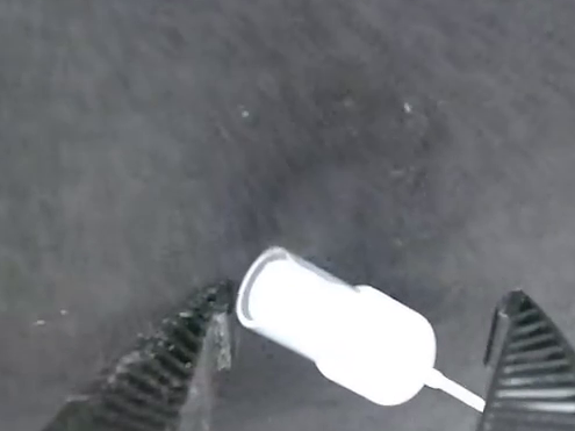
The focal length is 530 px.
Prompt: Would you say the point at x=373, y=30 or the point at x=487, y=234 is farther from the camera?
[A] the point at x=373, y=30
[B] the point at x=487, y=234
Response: B

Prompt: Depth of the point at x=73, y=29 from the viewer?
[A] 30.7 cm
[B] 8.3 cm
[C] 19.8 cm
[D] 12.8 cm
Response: B

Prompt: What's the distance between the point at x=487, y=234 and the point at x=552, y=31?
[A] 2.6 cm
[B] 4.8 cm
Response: B

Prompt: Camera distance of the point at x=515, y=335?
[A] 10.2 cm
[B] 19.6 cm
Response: A

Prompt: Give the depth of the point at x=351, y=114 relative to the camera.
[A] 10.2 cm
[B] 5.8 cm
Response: A

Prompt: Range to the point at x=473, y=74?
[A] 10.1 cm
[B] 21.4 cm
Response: A

